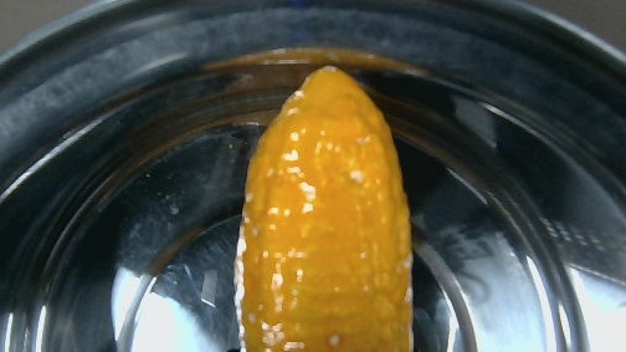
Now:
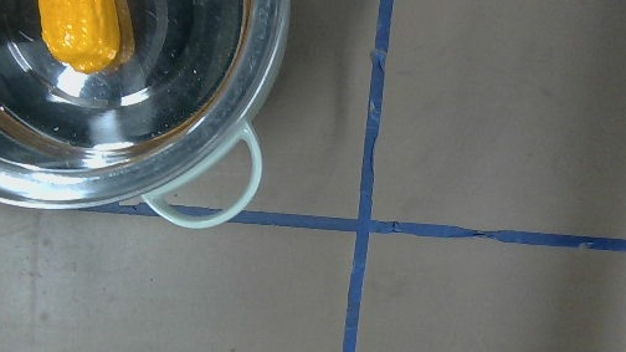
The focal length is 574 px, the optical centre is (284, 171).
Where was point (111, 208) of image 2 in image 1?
out of view
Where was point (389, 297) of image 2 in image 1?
out of view
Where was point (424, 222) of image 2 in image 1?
out of view
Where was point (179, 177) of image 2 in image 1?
out of view
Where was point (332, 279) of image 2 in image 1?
out of view
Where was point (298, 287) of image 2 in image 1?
out of view
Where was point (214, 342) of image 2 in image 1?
out of view
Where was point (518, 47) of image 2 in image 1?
out of view
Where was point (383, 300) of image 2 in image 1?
out of view
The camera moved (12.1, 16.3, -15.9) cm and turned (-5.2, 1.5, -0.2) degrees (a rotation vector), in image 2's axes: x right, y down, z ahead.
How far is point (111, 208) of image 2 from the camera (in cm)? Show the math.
Match in image 1: out of view, so can't triangulate
Depth: about 44.0 cm
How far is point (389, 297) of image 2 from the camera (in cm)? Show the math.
Match in image 1: out of view, so can't triangulate
Depth: about 45.6 cm
